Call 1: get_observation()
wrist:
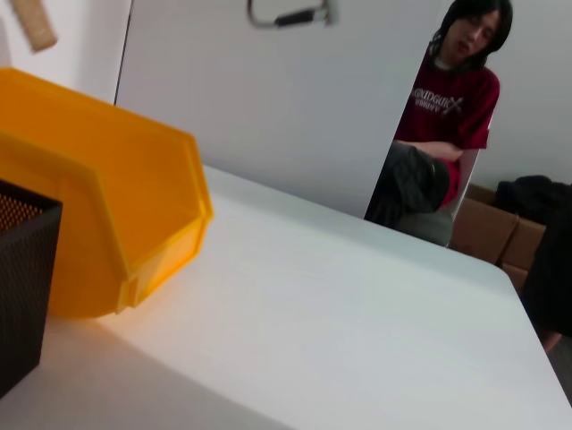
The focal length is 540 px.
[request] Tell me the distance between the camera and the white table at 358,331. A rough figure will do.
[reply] 19 inches
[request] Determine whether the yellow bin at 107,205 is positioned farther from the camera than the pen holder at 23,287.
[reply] Yes
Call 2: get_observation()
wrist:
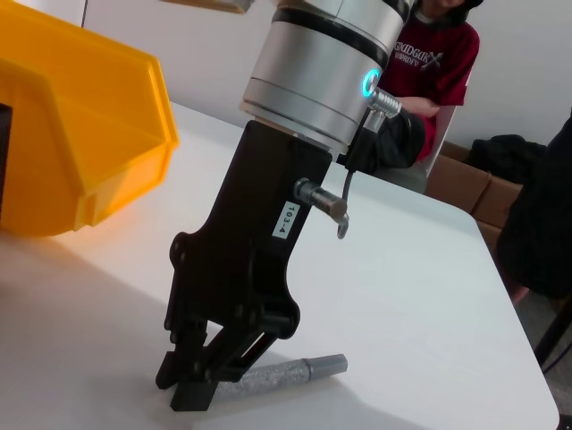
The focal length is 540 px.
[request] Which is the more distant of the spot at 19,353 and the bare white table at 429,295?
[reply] The bare white table at 429,295
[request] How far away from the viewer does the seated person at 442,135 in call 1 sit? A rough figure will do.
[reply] 87 inches
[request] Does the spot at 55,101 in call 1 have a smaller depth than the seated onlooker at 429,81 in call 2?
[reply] Yes
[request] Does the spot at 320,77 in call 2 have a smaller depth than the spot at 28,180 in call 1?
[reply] Yes
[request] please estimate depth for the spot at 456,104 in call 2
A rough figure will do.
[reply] 86 inches
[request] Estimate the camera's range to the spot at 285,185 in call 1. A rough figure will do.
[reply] 32 inches
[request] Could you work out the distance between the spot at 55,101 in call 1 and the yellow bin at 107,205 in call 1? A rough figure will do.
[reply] 7 inches
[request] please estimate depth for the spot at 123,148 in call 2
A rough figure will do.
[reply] 18 inches
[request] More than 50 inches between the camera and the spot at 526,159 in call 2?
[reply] Yes
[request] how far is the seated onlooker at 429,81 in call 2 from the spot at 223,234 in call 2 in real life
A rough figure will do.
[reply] 83 inches
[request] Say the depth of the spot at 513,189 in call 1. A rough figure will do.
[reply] 102 inches
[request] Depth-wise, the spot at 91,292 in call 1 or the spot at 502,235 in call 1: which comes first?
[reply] The spot at 91,292 in call 1
